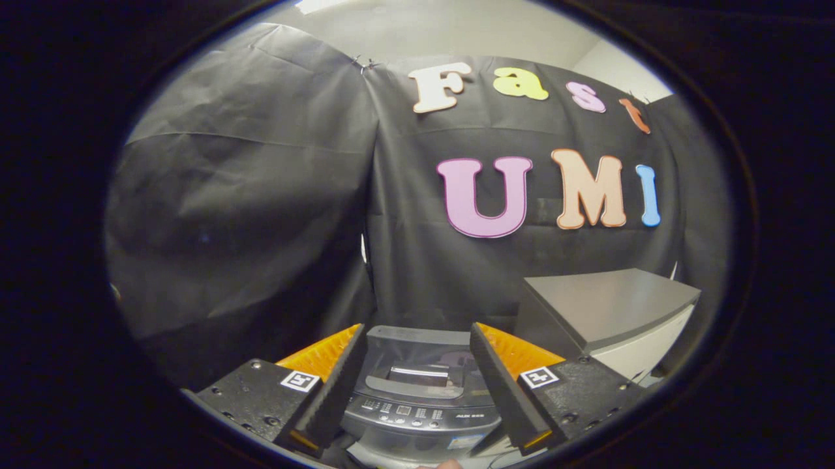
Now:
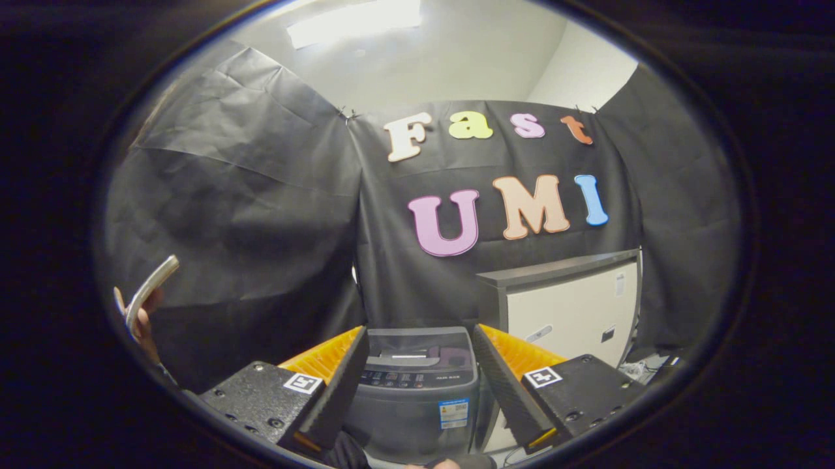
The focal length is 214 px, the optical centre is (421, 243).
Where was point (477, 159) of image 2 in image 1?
[530, 122]
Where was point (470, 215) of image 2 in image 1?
[518, 190]
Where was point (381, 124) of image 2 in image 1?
[406, 71]
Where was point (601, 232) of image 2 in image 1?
[651, 236]
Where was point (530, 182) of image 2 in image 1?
[592, 161]
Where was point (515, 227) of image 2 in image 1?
[571, 213]
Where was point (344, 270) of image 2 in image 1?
[351, 248]
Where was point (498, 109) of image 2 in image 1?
[551, 73]
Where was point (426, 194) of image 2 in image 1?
[462, 156]
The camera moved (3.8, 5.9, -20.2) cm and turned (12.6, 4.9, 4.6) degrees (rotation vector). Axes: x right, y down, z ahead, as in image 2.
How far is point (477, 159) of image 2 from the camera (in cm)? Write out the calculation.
Same point in image 1: (530, 122)
Lens distortion: too large to triangulate
Estimated depth ≈ 88.6 cm
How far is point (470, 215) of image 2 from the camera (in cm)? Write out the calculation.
Same point in image 1: (518, 190)
Lens distortion: too large to triangulate
Estimated depth ≈ 86.2 cm
